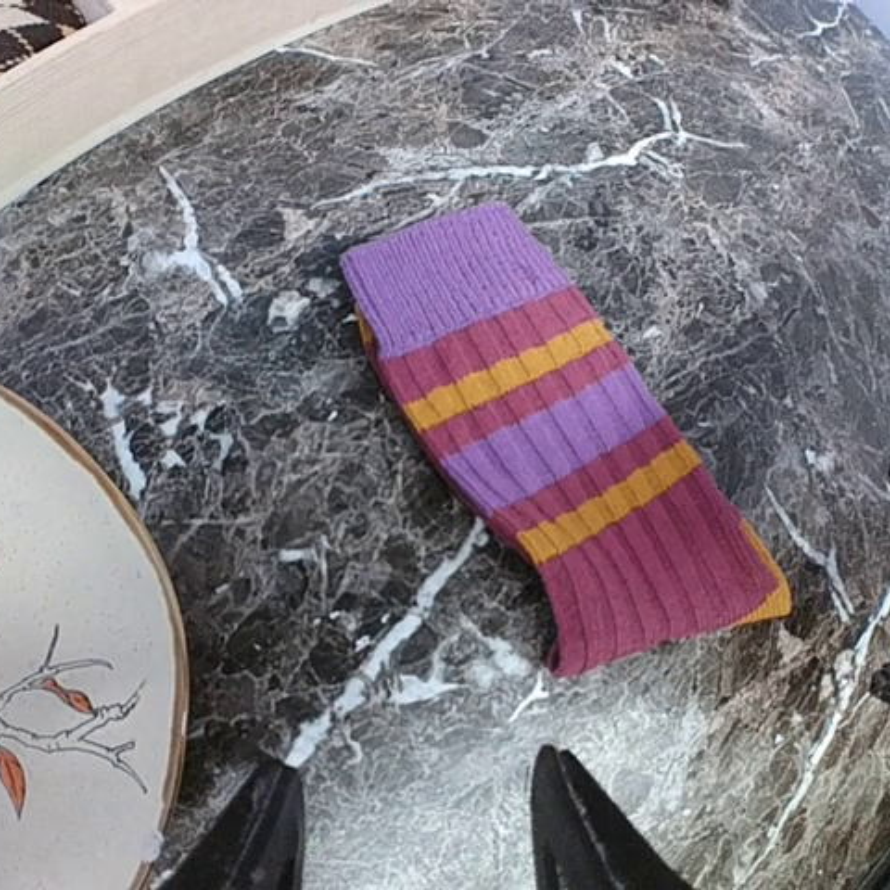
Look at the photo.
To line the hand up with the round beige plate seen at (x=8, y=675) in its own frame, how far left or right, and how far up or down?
118 mm left, then 40 mm down
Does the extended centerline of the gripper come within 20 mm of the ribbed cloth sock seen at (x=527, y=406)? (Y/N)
N
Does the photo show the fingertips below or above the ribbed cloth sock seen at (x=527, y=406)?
below
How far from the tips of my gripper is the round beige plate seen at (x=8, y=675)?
135 mm
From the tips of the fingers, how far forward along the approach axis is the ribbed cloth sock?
127 mm
